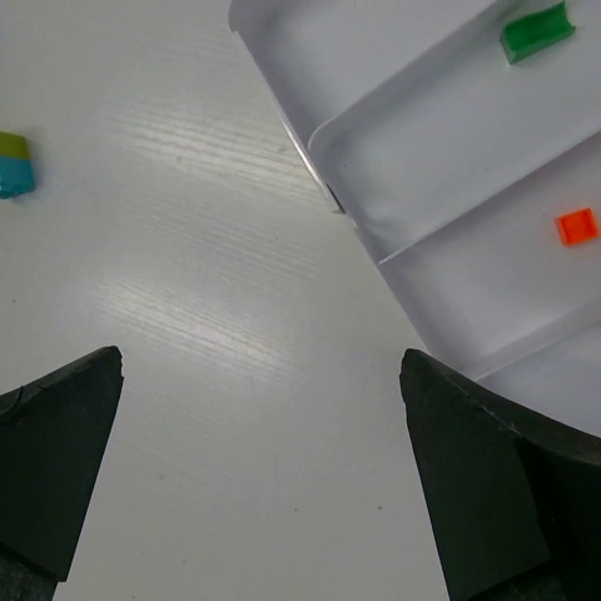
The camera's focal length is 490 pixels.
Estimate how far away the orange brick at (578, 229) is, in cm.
25.2
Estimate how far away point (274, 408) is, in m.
0.34
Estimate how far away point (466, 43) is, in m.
0.27
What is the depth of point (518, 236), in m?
0.27
